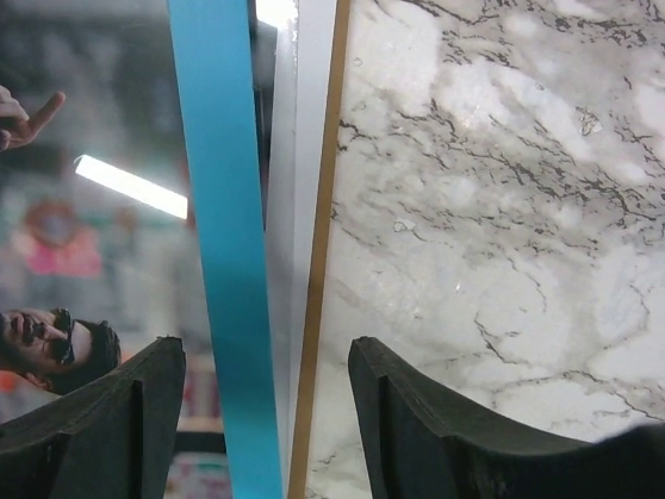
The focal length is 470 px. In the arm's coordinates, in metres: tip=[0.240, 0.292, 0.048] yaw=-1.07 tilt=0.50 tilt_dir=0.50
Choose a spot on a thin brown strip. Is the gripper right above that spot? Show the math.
Thin brown strip: at (303, 418)
Going straight down, the gripper lands at: (267, 348)
Gap right in the image ≈ 0.013 m
Gap up in the image ≈ -0.051 m
Image right, in the arm's axes = (cos(yaw), sin(yaw)) = (cos(-1.07), sin(-1.07)) = (0.480, -0.877)
Image up, in the arm's axes = (-sin(yaw), cos(yaw)) = (0.877, 0.480)
Move = gap right * image right + gap up * image up = 0.013 * (0.480, -0.877) + (-0.051) * (0.877, 0.480) = (-0.038, -0.036) m
Goal = tip + move = (0.240, 0.292) + (-0.038, -0.036) = (0.202, 0.256) m
Distance to move = sqrt((-0.038)^2 + (-0.036)^2) = 0.052 m
Lined up (within 0.02 m)? 0.052 >= 0.02, so no
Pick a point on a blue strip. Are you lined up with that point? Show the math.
Blue strip: at (210, 27)
Going straight down, the gripper lands at: (267, 348)
Gap right in the image ≈ -0.012 m
Gap up in the image ≈ 0.090 m
Image right, in the arm's axes = (cos(yaw), sin(yaw)) = (cos(-1.07), sin(-1.07)) = (0.480, -0.877)
Image up, in the arm's axes = (-sin(yaw), cos(yaw)) = (0.877, 0.480)
Move = gap right * image right + gap up * image up = -0.012 * (0.480, -0.877) + 0.090 * (0.877, 0.480) = (0.073, 0.054) m
Goal = tip + move = (0.240, 0.292) + (0.073, 0.054) = (0.313, 0.346) m
Distance to move = sqrt(0.073^2 + 0.054^2) = 0.091 m
Lined up (within 0.02 m)? 0.091 >= 0.02, so no
